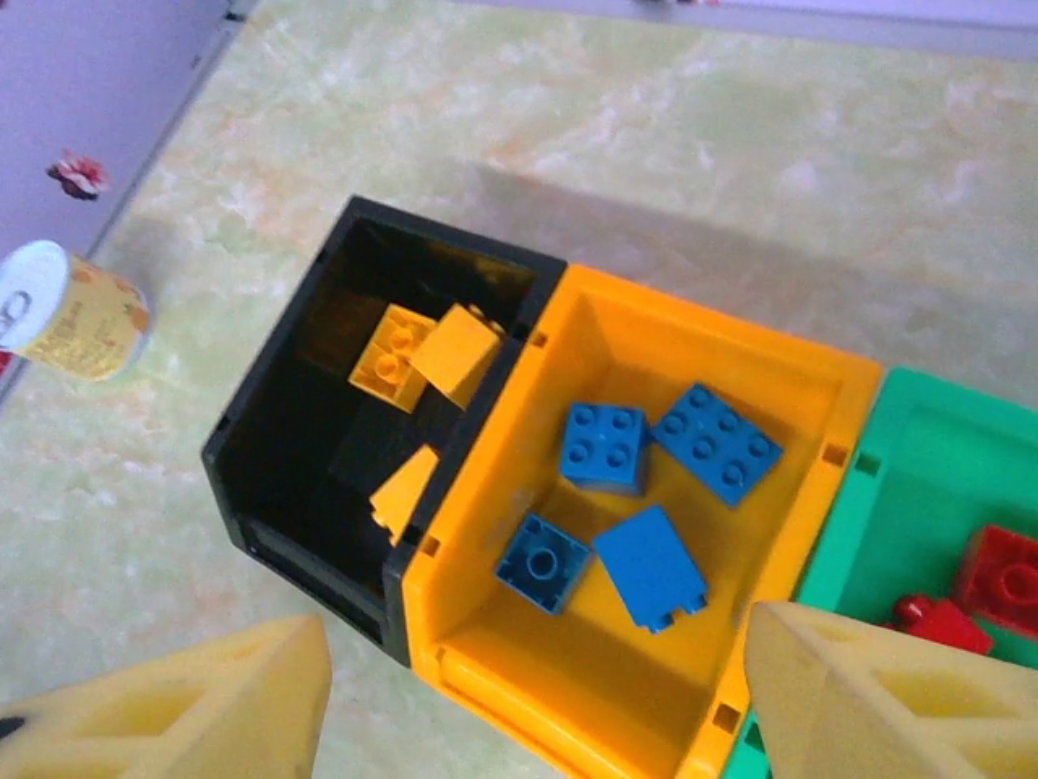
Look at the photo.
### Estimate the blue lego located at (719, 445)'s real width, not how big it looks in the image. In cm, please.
About 3.2cm

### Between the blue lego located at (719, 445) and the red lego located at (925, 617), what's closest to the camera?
The red lego

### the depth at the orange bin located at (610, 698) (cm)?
About 26.7cm

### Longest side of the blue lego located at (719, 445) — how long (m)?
About 0.048m

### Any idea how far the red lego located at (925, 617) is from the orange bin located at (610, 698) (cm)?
About 12.6cm

